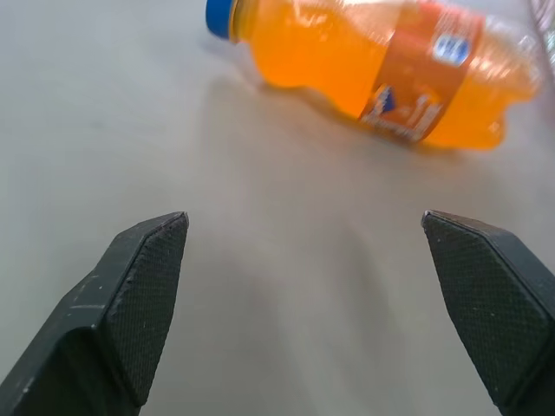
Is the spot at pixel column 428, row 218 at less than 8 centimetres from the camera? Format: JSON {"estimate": false}
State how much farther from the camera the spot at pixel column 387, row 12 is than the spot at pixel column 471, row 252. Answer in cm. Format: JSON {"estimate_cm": 8.5}
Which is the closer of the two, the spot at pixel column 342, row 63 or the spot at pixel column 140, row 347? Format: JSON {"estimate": "spot at pixel column 140, row 347"}
